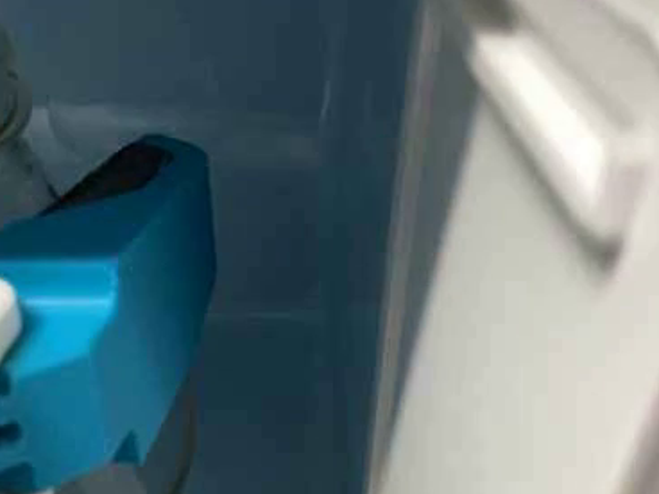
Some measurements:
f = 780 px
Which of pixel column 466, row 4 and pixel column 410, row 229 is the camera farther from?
pixel column 410, row 229

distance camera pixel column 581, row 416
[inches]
2.5 in

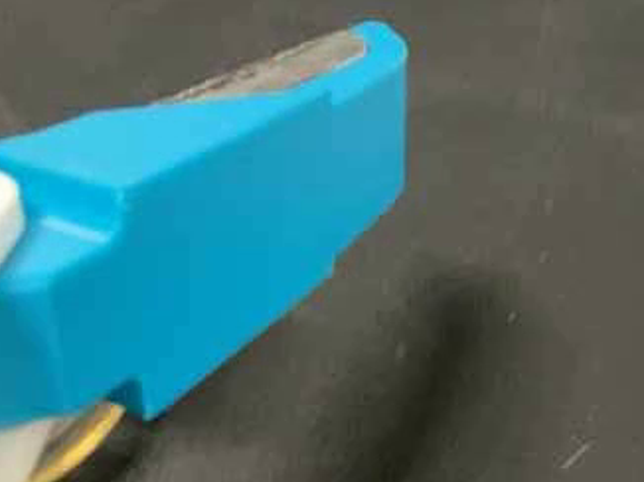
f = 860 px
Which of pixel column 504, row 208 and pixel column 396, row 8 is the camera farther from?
pixel column 396, row 8

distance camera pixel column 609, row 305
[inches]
9.0 in

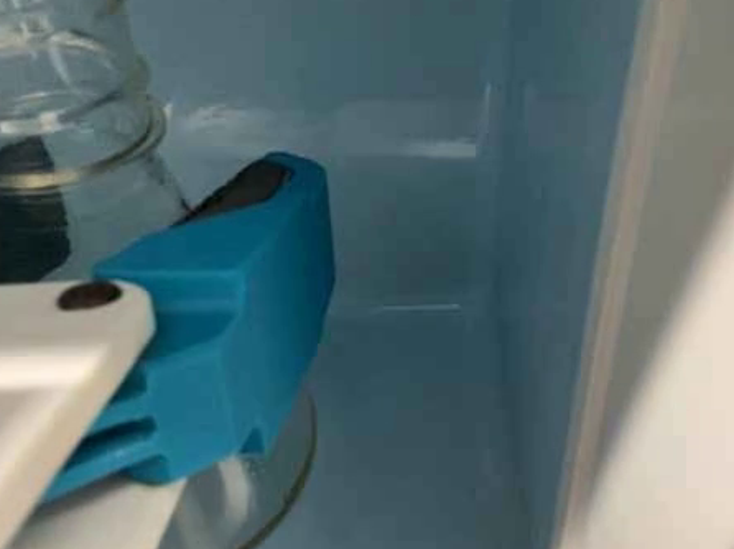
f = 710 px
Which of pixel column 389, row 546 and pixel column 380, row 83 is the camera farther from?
pixel column 380, row 83

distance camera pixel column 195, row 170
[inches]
9.1 in

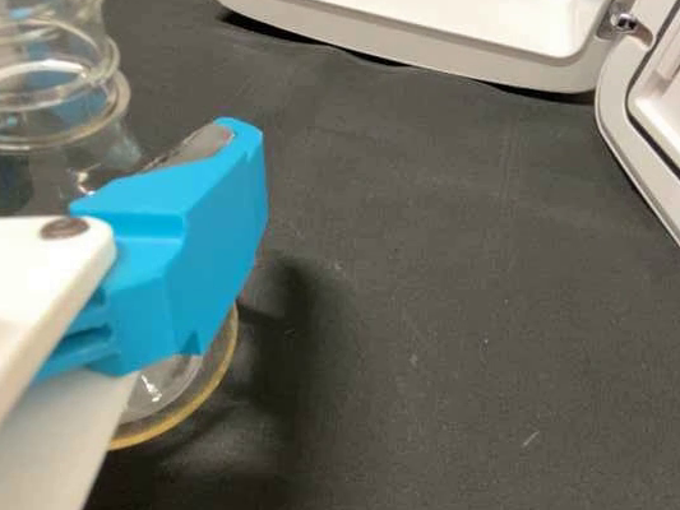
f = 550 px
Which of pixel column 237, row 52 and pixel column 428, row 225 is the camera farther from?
pixel column 237, row 52

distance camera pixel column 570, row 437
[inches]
7.8 in

